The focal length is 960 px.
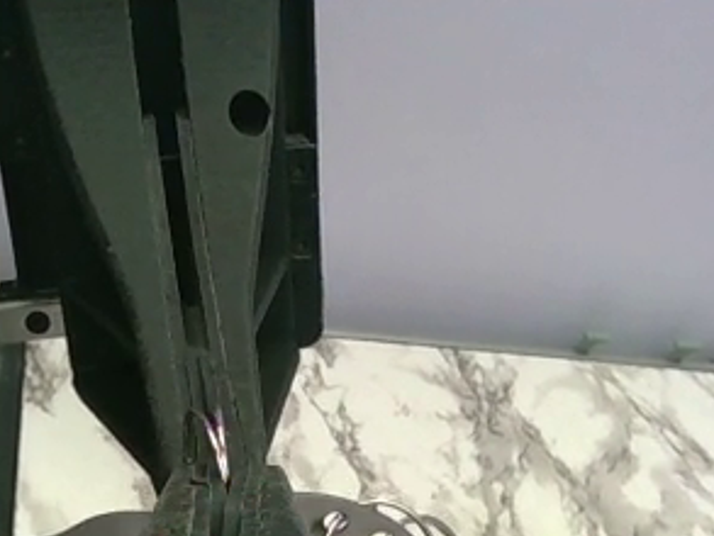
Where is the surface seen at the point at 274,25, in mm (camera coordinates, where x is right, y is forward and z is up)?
(-16, 188, 46)

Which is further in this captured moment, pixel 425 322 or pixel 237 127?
pixel 425 322

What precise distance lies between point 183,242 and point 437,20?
57.9 centimetres

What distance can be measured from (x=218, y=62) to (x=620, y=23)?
63.2 cm

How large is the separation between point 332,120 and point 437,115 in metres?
0.08

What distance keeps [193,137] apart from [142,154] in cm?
1.0

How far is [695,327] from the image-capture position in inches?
37.28

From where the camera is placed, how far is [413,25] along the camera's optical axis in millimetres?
718

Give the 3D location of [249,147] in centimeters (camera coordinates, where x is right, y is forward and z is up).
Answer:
(-2.0, 18.2, 2.2)

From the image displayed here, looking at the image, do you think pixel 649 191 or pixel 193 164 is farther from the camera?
pixel 649 191

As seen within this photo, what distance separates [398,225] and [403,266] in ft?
0.14

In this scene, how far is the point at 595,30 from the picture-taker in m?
0.76

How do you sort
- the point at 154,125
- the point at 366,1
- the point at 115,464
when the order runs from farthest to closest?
1. the point at 366,1
2. the point at 115,464
3. the point at 154,125

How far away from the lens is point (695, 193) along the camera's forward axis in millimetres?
861

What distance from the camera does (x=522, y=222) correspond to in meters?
0.83

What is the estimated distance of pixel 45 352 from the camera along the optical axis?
66.2 centimetres

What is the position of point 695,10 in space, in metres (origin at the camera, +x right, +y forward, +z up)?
(0.255, 0.768, 0.193)

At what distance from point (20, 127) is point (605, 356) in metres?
0.79

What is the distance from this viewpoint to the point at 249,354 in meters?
0.17

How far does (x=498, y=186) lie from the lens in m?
0.81

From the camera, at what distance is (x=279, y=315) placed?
217 millimetres

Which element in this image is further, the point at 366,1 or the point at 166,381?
the point at 366,1

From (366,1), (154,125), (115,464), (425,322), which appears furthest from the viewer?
(425,322)
